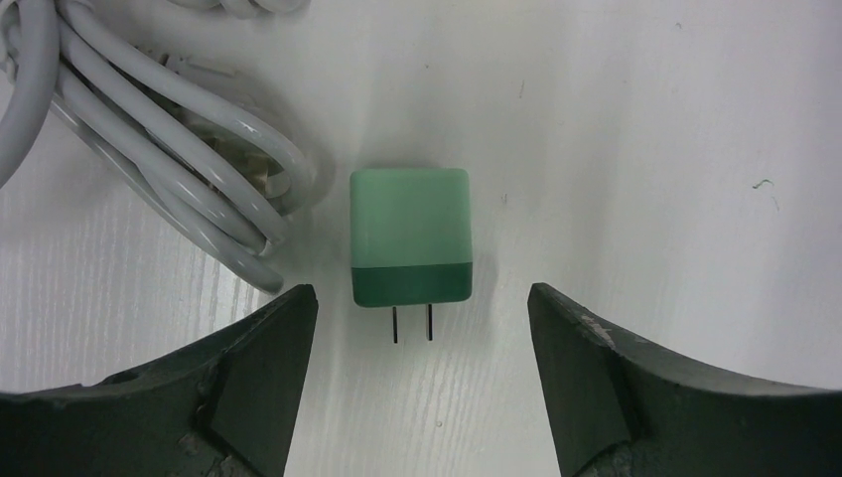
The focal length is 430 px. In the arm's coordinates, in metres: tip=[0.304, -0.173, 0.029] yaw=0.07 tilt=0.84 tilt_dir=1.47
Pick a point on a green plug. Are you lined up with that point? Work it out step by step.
Green plug: pixel (410, 203)
Where the gripper would land if lowered straight down: (422, 293)
Error right in the picture ≈ -0.005 m
Error up in the picture ≈ 0.030 m
Picture right, in the arm's axes = (cos(yaw), sin(yaw)) = (cos(0.07), sin(0.07)) = (0.998, 0.070)
Picture up, in the arm's axes = (-sin(yaw), cos(yaw)) = (-0.070, 0.998)
Move = error right × picture right + error up × picture up = -0.005 × (0.998, 0.070) + 0.030 × (-0.070, 0.998) = (-0.007, 0.030) m
New position = tip + move = (0.304, -0.173) + (-0.007, 0.030) = (0.297, -0.143) m
Distance to move = √((-0.007)² + 0.030²) = 0.031 m
Lined up (within 0.02 m)? 0.031 ≥ 0.02, so no
